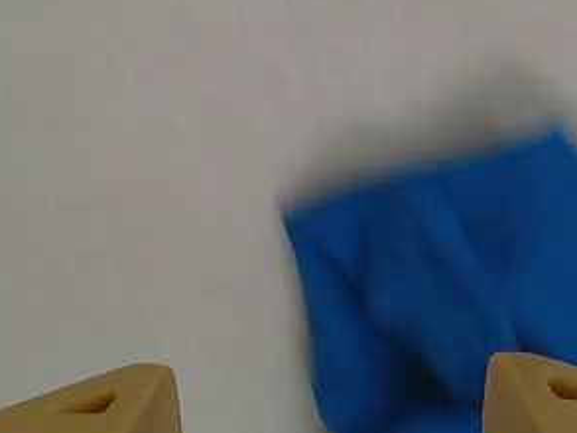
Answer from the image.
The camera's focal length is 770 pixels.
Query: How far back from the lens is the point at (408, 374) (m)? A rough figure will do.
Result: 0.20 m
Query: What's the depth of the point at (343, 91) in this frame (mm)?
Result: 189 mm
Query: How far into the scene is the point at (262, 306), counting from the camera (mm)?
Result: 189 mm
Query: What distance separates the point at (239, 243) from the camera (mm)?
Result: 185 mm
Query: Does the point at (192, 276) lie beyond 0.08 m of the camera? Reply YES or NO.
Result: YES
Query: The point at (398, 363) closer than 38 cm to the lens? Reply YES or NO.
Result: YES
